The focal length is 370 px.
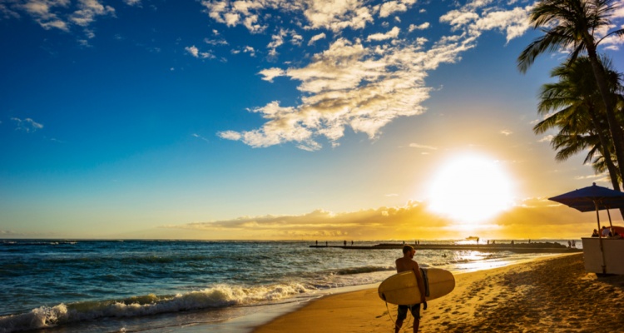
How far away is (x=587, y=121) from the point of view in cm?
2159

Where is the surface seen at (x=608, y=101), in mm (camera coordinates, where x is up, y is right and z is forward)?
(2419, 10986, 13844)

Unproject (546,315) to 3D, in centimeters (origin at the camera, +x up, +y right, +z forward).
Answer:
(-299, 472, 753)

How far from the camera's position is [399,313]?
7445 millimetres

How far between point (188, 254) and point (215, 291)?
36962 mm

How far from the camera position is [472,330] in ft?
24.2

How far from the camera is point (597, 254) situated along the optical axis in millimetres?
10344

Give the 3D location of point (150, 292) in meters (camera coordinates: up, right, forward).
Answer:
(-5.98, -7.67, 17.72)

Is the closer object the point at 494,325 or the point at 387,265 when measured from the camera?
the point at 494,325

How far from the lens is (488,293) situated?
11.5 meters

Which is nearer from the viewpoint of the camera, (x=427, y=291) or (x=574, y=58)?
(x=427, y=291)

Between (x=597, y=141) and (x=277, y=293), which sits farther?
(x=597, y=141)

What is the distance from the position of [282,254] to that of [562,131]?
37.6 m

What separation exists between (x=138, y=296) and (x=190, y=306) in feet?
8.58

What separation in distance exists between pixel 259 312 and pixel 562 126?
72.6 ft

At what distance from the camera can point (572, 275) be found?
1165 centimetres

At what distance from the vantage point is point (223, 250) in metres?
74.8

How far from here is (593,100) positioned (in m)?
19.1

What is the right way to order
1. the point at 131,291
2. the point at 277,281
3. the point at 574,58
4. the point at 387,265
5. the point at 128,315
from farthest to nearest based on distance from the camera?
the point at 387,265 > the point at 277,281 > the point at 131,291 > the point at 574,58 > the point at 128,315

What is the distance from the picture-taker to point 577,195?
10.7 meters

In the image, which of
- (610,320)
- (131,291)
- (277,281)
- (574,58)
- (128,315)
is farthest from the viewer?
(277,281)

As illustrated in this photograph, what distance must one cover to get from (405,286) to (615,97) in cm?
1973

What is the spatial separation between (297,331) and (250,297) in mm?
7360
